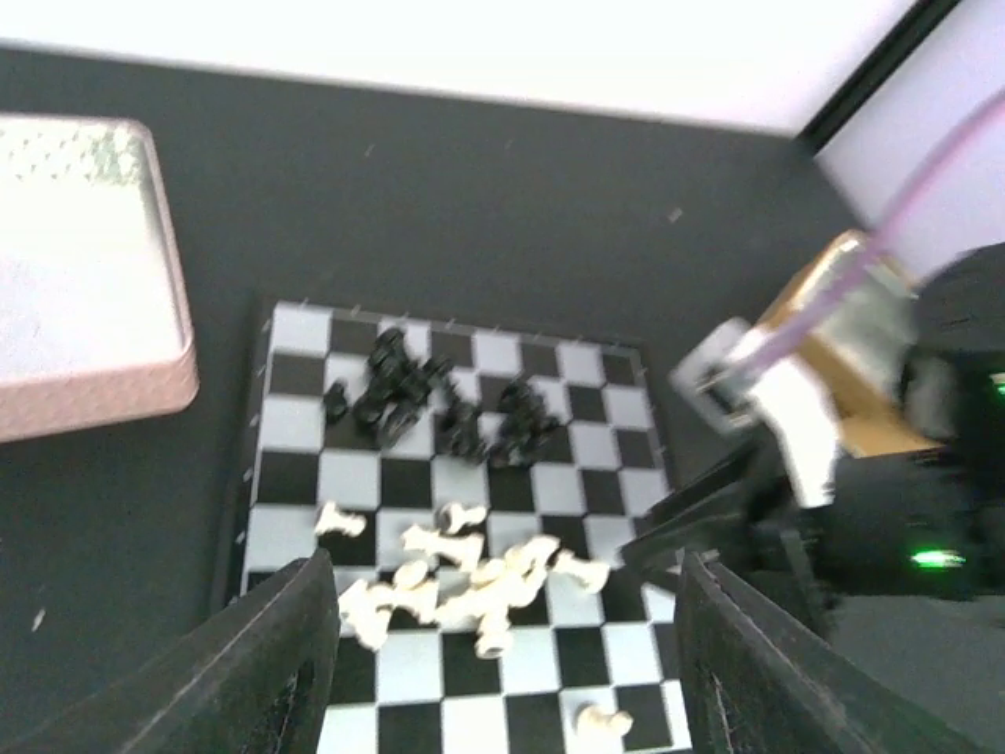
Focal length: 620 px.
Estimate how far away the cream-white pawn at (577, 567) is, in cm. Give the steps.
Real span ~ 2.9 cm
Opposite edges: (558, 558), (604, 581)
Span in the image = sqrt((604 - 558)**2 + (581 - 558)**2) = 51 px
Depth = focal length * real span / span in the image = 620 * 2.9 / 51 = 35.3 cm
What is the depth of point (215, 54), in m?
0.504
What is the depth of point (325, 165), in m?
0.473
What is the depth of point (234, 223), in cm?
41.5
